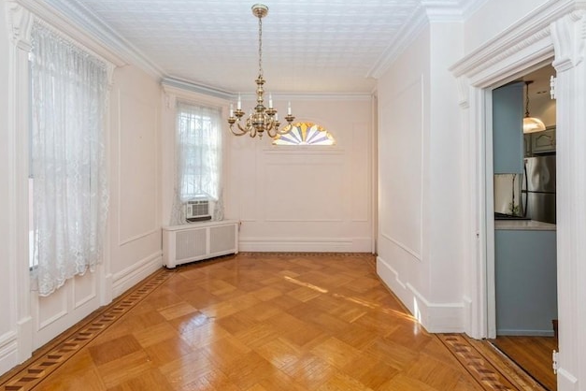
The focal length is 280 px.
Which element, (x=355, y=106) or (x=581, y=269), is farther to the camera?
(x=355, y=106)

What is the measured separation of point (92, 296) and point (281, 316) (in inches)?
83.7

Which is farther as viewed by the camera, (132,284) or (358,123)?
(358,123)

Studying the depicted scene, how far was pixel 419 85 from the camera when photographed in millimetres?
2983

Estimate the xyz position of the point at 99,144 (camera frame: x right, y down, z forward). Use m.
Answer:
(-2.15, -0.57, 3.12)

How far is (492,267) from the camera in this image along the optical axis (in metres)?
2.59

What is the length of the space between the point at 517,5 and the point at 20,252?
425 cm

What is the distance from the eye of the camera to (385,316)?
304 centimetres

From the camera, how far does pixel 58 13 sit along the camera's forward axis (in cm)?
244

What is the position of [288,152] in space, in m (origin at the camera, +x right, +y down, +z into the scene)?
(-0.10, -0.88, 5.67)

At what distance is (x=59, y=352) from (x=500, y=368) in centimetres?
357

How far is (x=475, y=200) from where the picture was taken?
2583 mm

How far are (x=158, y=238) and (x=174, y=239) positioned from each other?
0.80 ft

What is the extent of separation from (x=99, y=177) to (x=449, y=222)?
372 cm

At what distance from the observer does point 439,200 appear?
2743 millimetres

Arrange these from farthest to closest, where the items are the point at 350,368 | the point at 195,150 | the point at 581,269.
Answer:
the point at 195,150 > the point at 350,368 > the point at 581,269

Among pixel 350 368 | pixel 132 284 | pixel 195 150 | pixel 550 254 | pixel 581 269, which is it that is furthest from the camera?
pixel 195 150

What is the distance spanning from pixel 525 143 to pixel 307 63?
4980 mm

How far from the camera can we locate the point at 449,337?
2626mm

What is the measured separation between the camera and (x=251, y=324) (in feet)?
9.38

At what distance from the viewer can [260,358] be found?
2291 mm

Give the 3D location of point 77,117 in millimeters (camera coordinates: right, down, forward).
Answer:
(-2132, -770, 2762)

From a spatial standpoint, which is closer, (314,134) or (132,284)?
(132,284)
